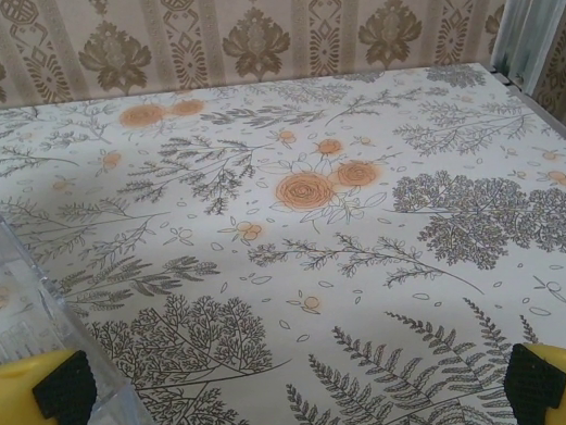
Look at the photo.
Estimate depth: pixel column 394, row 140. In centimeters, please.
33.5 cm

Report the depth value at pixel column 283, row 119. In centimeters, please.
36.7 cm

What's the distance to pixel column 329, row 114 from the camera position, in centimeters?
37.0 cm

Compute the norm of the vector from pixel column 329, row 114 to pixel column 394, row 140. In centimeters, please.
6.6 cm

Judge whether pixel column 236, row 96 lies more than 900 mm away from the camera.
no

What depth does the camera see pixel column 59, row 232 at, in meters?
0.277 m

